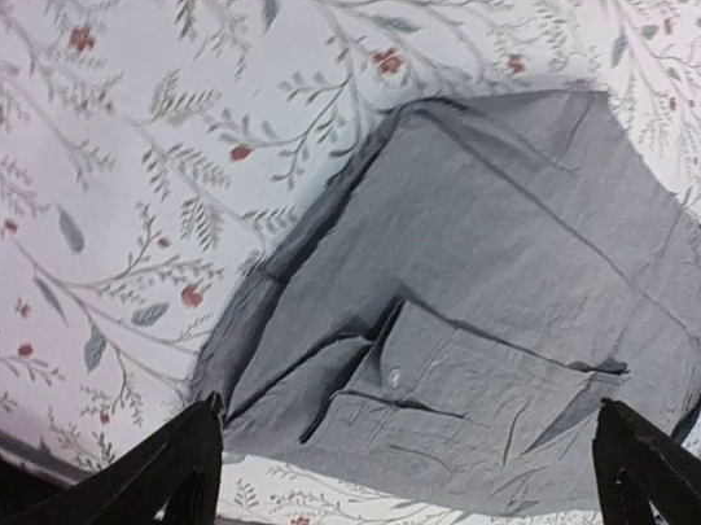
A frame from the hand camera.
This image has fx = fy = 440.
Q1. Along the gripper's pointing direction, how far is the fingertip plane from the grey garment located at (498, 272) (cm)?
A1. 18.5 cm

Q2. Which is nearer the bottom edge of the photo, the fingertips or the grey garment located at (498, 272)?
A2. the fingertips

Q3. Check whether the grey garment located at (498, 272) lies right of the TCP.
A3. yes

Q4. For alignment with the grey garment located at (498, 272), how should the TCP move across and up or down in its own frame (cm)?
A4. right by 6.1 cm and down by 7.9 cm

